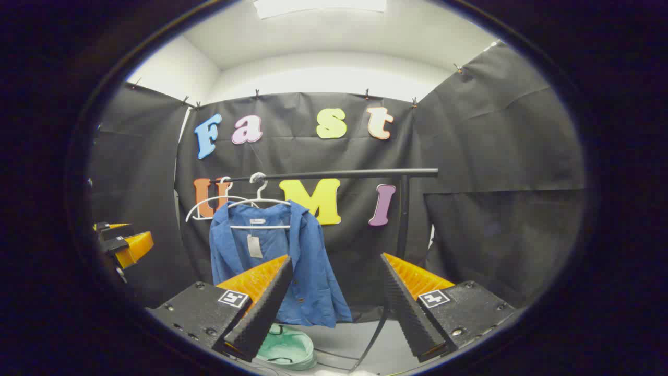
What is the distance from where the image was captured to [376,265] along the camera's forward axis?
1.038 m

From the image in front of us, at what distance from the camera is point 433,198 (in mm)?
901

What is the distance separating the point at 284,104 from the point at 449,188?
4.006 feet

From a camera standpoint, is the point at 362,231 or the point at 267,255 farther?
the point at 362,231

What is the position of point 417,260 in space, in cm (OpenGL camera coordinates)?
(58.6, -55.5, -100.0)

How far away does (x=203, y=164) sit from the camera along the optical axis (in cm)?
88.2

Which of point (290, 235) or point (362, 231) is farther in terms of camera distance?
point (362, 231)

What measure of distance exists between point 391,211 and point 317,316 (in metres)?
0.821

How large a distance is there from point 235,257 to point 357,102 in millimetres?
1271

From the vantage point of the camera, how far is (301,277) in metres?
0.505

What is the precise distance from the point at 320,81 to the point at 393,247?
1.537 m

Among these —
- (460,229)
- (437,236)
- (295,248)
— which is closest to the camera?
(295,248)

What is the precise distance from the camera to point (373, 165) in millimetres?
1034

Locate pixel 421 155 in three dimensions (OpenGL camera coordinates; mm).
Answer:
(586, 281, -1007)

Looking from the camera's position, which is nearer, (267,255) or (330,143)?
(267,255)

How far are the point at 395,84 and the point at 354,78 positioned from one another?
361 mm

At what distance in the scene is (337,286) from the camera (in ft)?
1.717

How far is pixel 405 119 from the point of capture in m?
1.056

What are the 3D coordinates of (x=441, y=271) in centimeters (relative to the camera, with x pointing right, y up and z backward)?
(69.1, -58.1, -80.7)

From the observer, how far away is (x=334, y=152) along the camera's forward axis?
102.3 centimetres

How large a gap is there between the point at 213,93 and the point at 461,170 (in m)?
2.110

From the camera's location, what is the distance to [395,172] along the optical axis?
30.6cm

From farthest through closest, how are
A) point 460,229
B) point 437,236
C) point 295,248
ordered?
point 437,236 → point 460,229 → point 295,248
